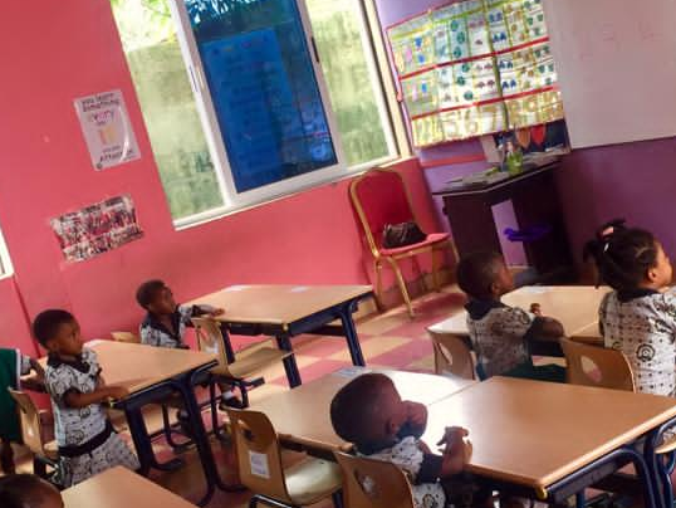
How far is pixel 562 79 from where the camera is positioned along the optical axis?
6.09 metres

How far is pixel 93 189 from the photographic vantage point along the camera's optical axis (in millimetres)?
6105

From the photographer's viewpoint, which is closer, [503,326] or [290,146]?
[503,326]

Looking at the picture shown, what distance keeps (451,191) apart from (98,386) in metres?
3.06

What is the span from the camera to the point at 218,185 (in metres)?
6.79

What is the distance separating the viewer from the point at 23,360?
484 centimetres

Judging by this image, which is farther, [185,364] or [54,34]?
[54,34]

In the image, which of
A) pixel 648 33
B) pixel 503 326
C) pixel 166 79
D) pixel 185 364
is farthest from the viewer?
pixel 166 79

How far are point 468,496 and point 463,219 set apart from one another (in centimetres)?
398

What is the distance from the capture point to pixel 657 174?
18.9 feet

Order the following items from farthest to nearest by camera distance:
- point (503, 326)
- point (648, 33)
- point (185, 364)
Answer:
point (648, 33) → point (185, 364) → point (503, 326)

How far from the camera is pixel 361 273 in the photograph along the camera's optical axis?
718 cm

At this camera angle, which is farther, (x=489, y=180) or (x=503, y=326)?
(x=489, y=180)

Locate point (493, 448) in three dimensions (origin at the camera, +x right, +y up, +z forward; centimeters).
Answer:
(36, -45, 238)

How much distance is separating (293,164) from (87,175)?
1.53 metres

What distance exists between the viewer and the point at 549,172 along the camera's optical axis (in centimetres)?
639

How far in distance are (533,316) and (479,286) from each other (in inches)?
8.6

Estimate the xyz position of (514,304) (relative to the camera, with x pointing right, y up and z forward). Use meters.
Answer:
(0.63, -0.18, 3.63)

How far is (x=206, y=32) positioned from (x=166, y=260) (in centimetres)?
155

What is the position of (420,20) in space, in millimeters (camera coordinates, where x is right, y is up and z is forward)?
(558, 1571, 6999)

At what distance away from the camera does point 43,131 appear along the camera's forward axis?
19.6 ft

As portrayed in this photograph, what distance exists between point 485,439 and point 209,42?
15.8ft

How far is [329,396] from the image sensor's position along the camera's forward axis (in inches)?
128
